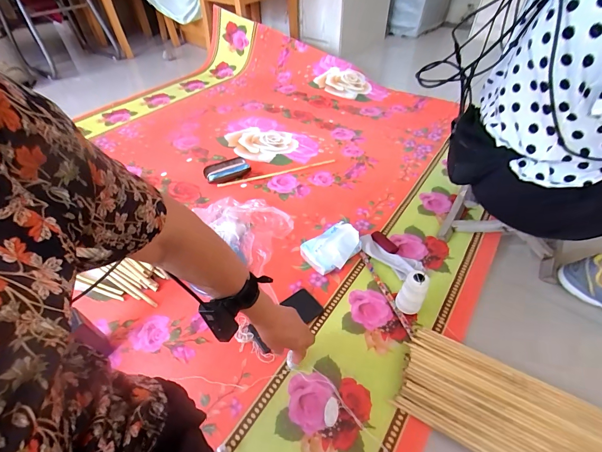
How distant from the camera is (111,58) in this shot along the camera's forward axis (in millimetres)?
2041

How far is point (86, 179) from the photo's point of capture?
0.702ft

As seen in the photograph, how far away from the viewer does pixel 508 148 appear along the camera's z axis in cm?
58.8

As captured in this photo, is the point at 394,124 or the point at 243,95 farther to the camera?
the point at 243,95

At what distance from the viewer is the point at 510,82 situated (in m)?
0.56

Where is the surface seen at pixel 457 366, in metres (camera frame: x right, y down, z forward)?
(0.300, 0.270, 0.581)

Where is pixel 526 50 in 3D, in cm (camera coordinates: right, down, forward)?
(38.9, -30.2, 52.4)

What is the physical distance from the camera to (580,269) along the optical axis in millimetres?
704

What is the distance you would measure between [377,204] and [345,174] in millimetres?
185

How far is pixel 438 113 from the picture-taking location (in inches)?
54.18

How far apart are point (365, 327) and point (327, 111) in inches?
42.30

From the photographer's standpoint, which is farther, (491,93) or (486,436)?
(491,93)

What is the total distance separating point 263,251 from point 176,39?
2069 mm

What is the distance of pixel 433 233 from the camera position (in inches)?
34.30

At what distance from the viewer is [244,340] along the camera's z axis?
2.156ft

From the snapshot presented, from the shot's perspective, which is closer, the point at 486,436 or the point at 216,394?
the point at 486,436

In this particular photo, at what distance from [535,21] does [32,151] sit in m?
0.71

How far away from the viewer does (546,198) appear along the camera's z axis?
0.57m

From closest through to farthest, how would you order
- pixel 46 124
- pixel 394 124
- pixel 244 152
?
pixel 46 124 → pixel 244 152 → pixel 394 124

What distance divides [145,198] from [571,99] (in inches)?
24.76

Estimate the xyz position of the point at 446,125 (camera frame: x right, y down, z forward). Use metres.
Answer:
(0.622, -0.428, 1.296)

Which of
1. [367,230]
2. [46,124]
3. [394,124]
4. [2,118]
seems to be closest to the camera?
[2,118]

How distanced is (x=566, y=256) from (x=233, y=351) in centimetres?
101.2
